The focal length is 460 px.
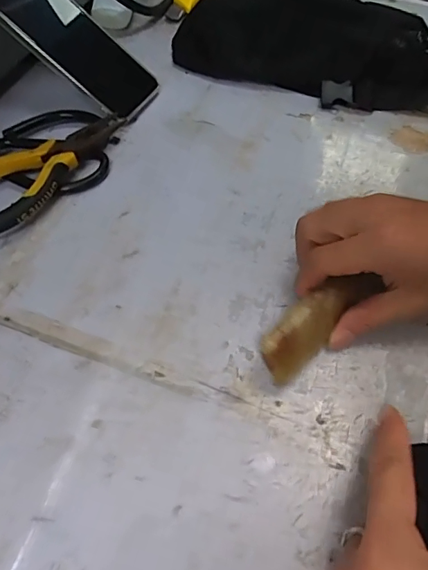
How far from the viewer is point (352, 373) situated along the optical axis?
31.6 cm

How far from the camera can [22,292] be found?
13.98 inches

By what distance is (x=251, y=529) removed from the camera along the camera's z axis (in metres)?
0.28

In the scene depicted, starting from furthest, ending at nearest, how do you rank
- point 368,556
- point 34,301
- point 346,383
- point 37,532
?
point 34,301, point 346,383, point 37,532, point 368,556

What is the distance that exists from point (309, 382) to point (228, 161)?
8.68 inches

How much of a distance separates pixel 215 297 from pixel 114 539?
16.3 centimetres

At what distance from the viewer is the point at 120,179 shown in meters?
0.42

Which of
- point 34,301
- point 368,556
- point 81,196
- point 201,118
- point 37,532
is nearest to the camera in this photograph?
point 368,556

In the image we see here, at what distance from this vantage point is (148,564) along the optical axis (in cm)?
27.0

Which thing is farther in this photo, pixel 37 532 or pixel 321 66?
pixel 321 66

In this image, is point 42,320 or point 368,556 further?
point 42,320

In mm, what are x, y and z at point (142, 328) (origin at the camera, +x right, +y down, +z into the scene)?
(-51, 30, 338)

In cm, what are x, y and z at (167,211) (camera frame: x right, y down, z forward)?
(-4.0, -6.5, 39.6)

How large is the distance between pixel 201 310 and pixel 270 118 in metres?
0.23

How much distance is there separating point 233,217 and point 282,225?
1.68 inches

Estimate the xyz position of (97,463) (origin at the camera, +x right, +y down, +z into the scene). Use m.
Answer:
(-0.070, 0.107, 0.293)

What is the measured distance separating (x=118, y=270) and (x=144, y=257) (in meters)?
0.02

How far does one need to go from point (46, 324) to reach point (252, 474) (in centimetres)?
17.7

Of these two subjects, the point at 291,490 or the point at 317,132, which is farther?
the point at 317,132

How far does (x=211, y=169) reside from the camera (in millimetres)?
421

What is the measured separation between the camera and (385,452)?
241 mm

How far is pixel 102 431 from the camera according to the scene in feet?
1.00

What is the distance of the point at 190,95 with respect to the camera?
1.554 ft
